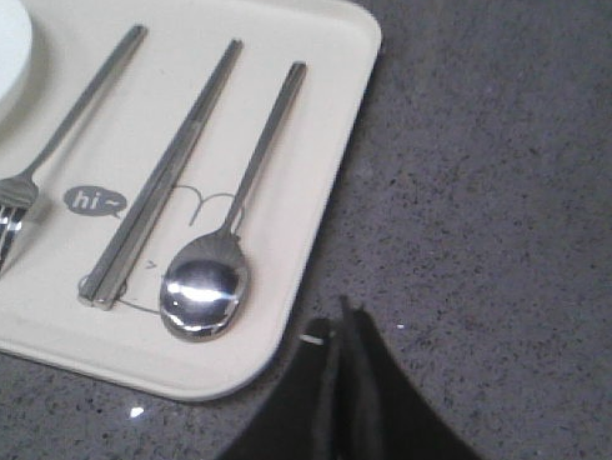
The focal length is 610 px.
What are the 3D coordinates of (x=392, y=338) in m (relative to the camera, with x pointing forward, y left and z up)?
(0.266, -0.037, -0.046)

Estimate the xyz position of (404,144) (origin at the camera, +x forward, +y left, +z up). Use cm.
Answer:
(33.3, -5.4, 4.7)

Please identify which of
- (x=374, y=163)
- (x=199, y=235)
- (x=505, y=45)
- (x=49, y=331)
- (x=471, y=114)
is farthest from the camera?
(x=505, y=45)

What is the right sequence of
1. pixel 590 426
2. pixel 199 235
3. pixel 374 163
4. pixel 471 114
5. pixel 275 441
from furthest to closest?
pixel 471 114 > pixel 374 163 > pixel 199 235 > pixel 590 426 > pixel 275 441

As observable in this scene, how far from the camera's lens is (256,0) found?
400mm

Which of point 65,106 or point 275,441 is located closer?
point 275,441

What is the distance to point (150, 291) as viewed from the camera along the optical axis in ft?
0.92

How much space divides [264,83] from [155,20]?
92 mm

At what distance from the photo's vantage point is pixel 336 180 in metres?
0.32

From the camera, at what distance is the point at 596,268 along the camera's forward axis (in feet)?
0.94

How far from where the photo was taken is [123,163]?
32.2 cm

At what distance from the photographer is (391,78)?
36.5cm

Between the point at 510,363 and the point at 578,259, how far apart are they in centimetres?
6.7

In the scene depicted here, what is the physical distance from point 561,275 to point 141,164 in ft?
0.70

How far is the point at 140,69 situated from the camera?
36.4 centimetres

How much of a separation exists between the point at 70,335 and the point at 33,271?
40 millimetres

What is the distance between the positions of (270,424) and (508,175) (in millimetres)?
270

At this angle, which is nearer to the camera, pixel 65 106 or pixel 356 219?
pixel 356 219

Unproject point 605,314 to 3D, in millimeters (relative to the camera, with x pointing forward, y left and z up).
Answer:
(273, -133, -37)

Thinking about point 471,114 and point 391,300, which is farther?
point 471,114

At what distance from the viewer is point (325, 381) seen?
90 millimetres

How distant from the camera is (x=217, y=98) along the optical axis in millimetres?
350

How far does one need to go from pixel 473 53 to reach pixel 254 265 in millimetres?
204
